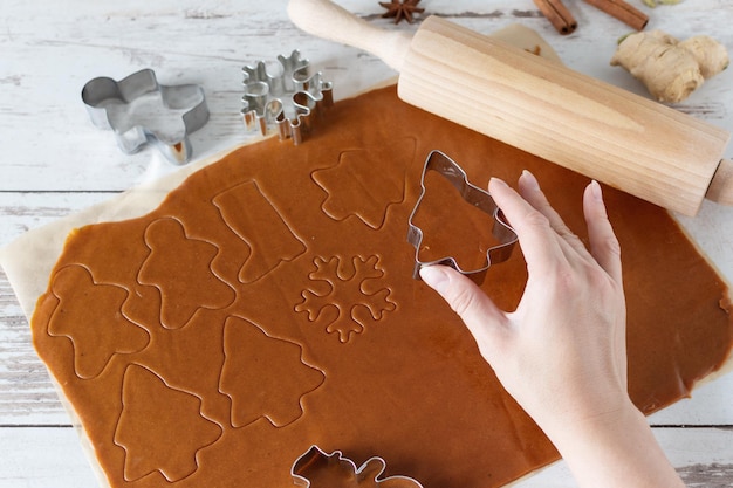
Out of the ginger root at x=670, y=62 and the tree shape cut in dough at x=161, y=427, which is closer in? the tree shape cut in dough
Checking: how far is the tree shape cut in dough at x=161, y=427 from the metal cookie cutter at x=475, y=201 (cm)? about 22.8 cm
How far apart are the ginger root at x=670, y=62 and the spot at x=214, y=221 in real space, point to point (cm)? about 30.4 cm
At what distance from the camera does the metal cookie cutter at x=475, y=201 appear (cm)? about 69.9 cm
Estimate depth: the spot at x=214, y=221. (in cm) about 70.1 cm
